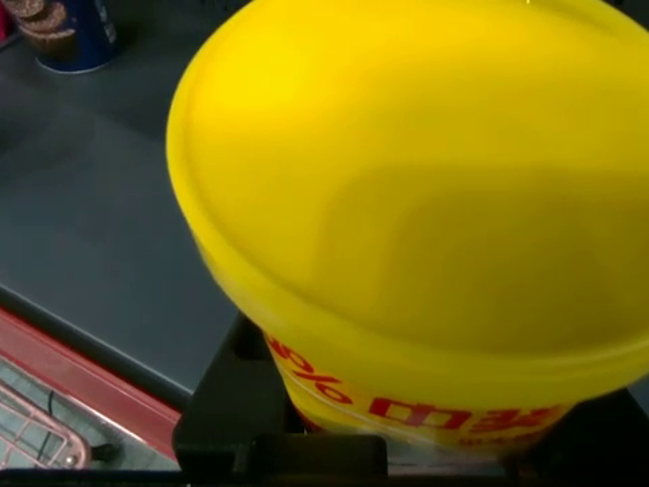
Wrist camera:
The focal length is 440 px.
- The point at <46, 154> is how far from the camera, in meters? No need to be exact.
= 0.31
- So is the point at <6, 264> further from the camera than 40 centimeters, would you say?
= No
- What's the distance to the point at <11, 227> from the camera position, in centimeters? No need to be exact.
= 28
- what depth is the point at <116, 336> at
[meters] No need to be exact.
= 0.25
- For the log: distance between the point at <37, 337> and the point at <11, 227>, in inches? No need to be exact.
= 3
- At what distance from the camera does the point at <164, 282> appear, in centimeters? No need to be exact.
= 26
